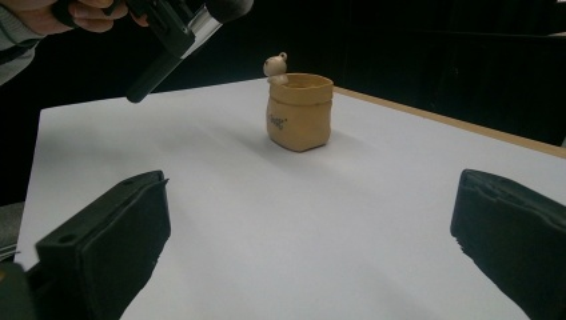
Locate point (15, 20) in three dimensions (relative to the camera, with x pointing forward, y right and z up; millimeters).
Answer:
(267, -246, 128)

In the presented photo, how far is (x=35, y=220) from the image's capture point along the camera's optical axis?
0.229 m

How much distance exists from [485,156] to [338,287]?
268 millimetres

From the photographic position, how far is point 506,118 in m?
1.216

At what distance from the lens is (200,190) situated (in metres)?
0.272

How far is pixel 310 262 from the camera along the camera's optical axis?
0.637 ft

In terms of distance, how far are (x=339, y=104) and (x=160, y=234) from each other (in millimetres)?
476

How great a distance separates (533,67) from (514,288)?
1440 millimetres

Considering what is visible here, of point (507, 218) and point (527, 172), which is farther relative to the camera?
point (527, 172)

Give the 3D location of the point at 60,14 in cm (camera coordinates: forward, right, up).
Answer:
(26.3, -20.2, 13.3)

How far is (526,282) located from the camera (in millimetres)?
66

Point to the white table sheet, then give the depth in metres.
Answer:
[301, 220], 0.232 metres

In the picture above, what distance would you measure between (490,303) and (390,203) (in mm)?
101

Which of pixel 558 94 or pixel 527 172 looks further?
pixel 558 94

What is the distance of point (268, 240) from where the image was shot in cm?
21.3

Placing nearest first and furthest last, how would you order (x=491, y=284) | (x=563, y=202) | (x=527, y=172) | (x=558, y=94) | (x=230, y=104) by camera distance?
1. (x=491, y=284)
2. (x=563, y=202)
3. (x=527, y=172)
4. (x=230, y=104)
5. (x=558, y=94)

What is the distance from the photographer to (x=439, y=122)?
0.464 meters

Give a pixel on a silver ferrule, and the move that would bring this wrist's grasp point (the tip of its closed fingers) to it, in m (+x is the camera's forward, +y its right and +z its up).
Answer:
[204,30], offset (0.139, -0.076, 0.119)

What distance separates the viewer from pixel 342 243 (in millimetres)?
210
